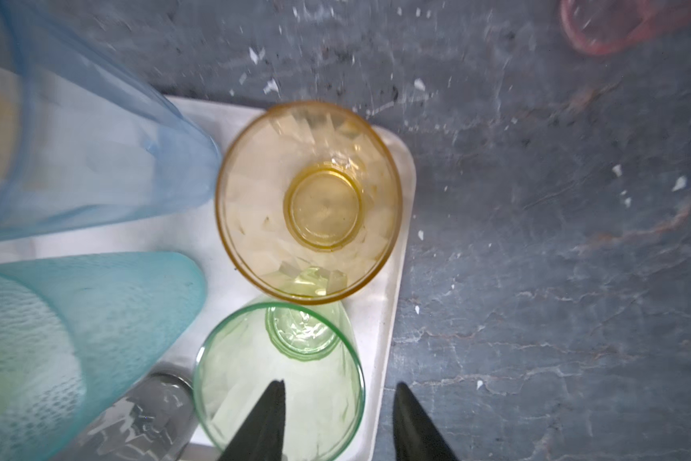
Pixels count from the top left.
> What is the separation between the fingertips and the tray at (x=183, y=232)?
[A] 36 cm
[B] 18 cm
[B]
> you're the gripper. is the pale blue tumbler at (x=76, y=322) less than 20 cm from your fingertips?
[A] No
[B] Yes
[B]
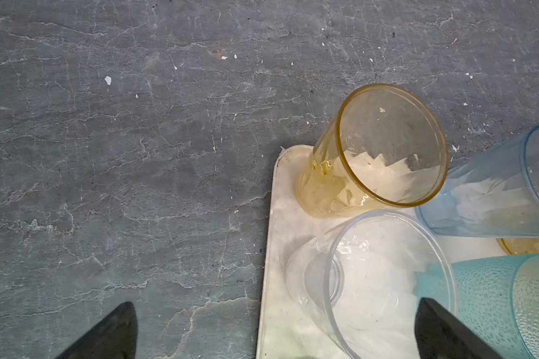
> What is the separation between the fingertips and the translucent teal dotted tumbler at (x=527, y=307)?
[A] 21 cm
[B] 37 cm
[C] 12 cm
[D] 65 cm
[A]
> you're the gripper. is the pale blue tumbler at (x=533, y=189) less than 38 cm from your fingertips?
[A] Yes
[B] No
[A]
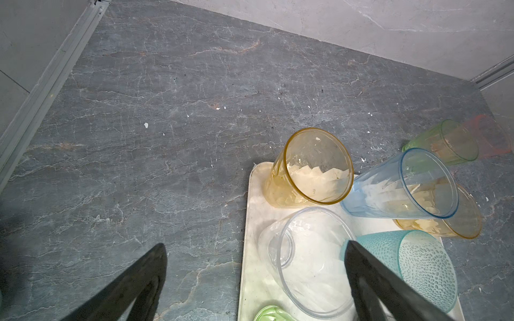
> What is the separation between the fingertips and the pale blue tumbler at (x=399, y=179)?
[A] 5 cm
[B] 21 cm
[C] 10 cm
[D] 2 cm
[B]
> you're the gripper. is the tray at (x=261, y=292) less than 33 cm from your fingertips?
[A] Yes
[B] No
[A]
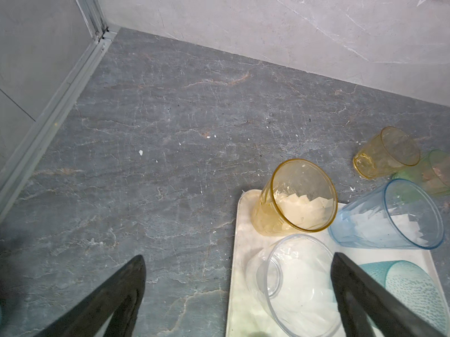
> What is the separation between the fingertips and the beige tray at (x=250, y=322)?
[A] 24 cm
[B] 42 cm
[A]
